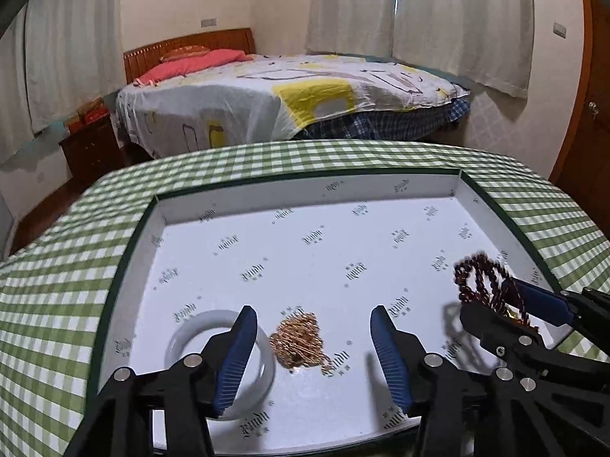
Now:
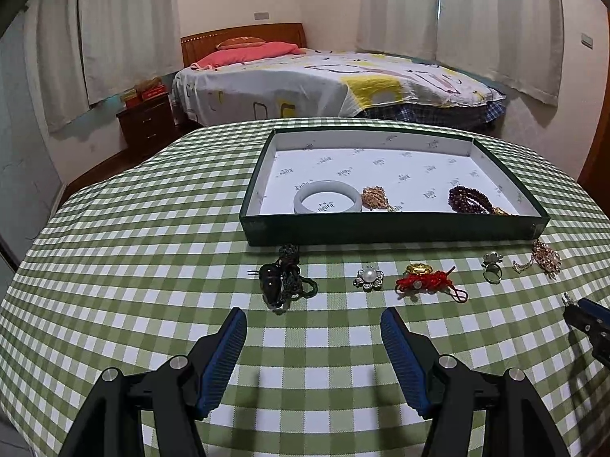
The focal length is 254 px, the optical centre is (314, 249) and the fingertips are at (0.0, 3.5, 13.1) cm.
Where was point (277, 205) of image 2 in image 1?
[148, 356]
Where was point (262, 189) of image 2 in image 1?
[127, 328]
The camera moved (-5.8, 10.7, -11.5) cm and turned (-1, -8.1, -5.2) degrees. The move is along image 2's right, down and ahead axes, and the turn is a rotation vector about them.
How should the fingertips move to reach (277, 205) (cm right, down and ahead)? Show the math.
In image 1: (148, 356)
Lens distortion: too large to triangulate
Depth by eye ≈ 26.3 cm
Right of the camera ≈ -4.0 cm
Down from the camera ≈ -4.7 cm
Offset = (right, down, depth) - fingertips = (-4.0, -4.7, 26.3) - (0.0, 3.5, 13.1) = (-4.0, -8.2, 13.2) cm
Is that point where the fingertips would close? no
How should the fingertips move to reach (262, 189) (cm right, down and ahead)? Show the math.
In image 1: (127, 328)
Lens distortion: too large to triangulate
Depth by eye ≈ 27.0 cm
Right of the camera ≈ -5.8 cm
Down from the camera ≈ -6.5 cm
Offset = (right, down, depth) - fingertips = (-5.8, -6.5, 27.0) - (0.0, 3.5, 13.1) = (-5.8, -10.0, 13.9) cm
Is that point where the fingertips would close? no
